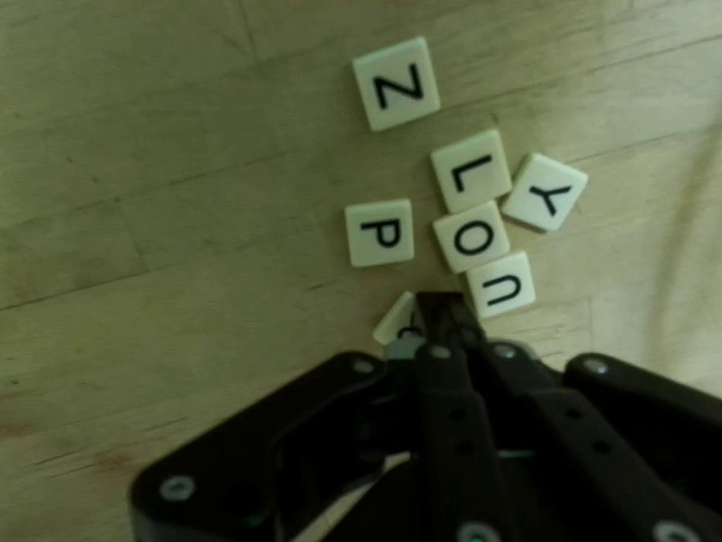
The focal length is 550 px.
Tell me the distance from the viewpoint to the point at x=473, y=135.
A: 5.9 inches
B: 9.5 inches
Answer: A
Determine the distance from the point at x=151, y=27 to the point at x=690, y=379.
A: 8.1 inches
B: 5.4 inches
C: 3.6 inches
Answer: A
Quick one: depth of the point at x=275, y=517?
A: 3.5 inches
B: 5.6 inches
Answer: A
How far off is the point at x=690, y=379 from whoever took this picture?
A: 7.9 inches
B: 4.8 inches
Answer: A
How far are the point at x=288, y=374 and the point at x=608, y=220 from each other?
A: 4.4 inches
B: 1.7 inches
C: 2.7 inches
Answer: A
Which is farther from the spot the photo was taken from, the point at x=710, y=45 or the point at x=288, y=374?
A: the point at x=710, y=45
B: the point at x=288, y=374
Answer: B
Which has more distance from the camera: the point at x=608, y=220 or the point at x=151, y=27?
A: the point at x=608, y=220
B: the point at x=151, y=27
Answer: A
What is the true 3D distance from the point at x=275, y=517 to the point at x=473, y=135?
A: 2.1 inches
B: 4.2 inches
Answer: B
